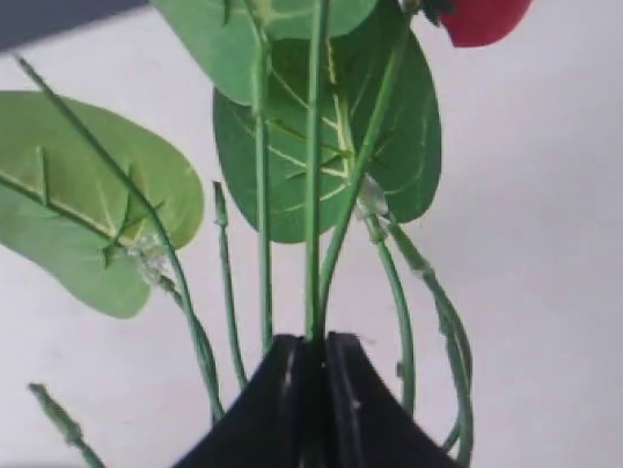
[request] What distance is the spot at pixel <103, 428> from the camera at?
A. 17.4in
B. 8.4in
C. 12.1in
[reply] C.
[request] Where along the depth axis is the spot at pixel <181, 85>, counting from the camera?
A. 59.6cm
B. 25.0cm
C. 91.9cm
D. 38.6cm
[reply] D.
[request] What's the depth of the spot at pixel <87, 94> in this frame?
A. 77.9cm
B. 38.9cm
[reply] B.
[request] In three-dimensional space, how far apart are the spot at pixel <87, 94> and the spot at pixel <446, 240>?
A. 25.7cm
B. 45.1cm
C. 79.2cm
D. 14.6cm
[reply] A.
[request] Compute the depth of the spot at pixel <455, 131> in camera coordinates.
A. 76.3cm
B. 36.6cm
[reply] B.
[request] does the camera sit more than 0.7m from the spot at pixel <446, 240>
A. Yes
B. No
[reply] B.
